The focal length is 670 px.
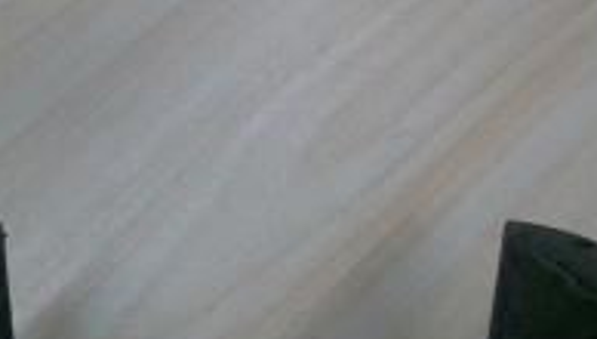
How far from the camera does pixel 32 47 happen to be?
0.435 ft

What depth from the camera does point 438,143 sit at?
135 millimetres

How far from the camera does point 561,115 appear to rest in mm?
141

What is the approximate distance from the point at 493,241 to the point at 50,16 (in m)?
0.099

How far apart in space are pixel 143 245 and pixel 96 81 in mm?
36

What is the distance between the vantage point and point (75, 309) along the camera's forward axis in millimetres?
111

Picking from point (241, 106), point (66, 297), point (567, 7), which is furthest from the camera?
point (567, 7)

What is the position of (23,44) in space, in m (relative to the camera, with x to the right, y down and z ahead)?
(-0.057, -0.026, 0.133)

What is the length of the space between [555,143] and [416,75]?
0.097 feet

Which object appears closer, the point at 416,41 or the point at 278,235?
the point at 278,235

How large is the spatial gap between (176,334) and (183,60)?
5.6 centimetres

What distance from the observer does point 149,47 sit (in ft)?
0.448

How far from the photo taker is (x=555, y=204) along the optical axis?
0.132 metres

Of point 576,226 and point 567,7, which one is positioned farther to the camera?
point 567,7

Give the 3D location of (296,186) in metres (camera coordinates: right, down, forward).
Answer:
(-0.001, 0.003, 0.127)

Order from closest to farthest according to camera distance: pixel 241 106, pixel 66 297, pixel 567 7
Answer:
pixel 66 297, pixel 241 106, pixel 567 7

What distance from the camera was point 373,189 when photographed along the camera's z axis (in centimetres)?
12.9

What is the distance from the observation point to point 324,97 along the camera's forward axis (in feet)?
0.447

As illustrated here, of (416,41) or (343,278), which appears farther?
(416,41)

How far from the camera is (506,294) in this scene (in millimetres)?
94

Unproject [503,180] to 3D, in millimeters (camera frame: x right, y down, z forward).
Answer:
(38, 2, 133)

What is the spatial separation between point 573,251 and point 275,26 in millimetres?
79

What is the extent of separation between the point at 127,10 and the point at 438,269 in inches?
3.20
